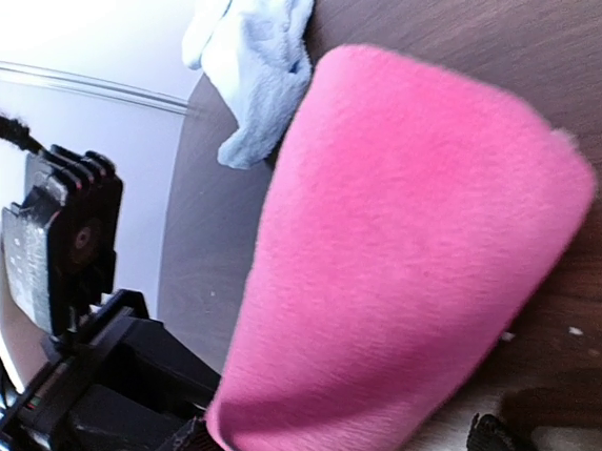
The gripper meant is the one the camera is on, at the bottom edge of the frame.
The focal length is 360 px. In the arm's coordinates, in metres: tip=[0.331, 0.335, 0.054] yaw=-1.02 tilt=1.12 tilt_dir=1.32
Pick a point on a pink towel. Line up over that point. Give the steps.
Pink towel: at (338, 362)
Going straight down, the gripper lands at: (341, 441)
Gap right in the picture ≈ 0.018 m
Gap up in the picture ≈ 0.024 m
Picture right, in the arm's axes = (cos(yaw), sin(yaw)) = (cos(-1.02), sin(-1.02)) = (0.523, -0.852)
Picture up, in the arm's axes = (-sin(yaw), cos(yaw)) = (0.852, 0.523)
Move = gap right × picture right + gap up × picture up = 0.018 × (0.523, -0.852) + 0.024 × (0.852, 0.523) = (0.030, -0.003) m
Target = tip + move = (0.331, 0.335) + (0.030, -0.003) = (0.361, 0.332) m
Length of the move = √(0.030² + (-0.003)²) = 0.030 m
Lined up to begin with (within 0.02 m)? 0.030 ≥ 0.02, so no
